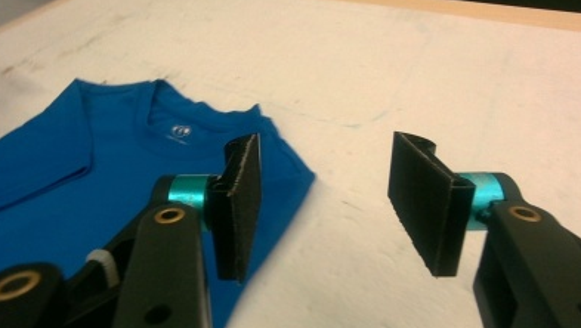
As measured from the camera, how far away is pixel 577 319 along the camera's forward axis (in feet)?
0.153

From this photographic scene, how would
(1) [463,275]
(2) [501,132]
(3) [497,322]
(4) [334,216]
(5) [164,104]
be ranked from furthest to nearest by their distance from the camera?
(5) [164,104]
(2) [501,132]
(4) [334,216]
(1) [463,275]
(3) [497,322]

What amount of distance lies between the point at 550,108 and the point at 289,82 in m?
0.212

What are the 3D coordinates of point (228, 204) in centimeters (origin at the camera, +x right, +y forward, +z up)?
(-1.5, 7.7, -1.0)

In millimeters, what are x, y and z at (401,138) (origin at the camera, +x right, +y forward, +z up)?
(36, 103, 8)

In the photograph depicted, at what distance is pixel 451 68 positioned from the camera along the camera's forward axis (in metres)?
0.285

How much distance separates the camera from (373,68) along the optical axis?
30.0 centimetres

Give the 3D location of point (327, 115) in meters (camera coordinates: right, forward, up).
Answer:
(0.031, 0.268, 0.040)

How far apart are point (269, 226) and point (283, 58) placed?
199 mm

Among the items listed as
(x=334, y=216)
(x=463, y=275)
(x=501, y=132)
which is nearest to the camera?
(x=463, y=275)

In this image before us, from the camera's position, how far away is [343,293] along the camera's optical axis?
175mm

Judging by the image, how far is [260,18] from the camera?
1.314 ft

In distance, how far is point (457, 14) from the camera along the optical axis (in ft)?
1.129

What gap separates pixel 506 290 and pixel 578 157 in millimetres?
202

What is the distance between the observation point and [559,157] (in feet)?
0.685

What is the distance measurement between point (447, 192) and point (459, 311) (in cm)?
11.7

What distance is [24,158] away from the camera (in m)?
0.282

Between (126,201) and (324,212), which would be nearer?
(324,212)

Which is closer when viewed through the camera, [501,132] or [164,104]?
[501,132]

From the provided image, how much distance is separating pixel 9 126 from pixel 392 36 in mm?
404

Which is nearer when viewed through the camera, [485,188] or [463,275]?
[485,188]

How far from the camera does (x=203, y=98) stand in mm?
308

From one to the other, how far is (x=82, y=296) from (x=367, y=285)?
5.78 inches
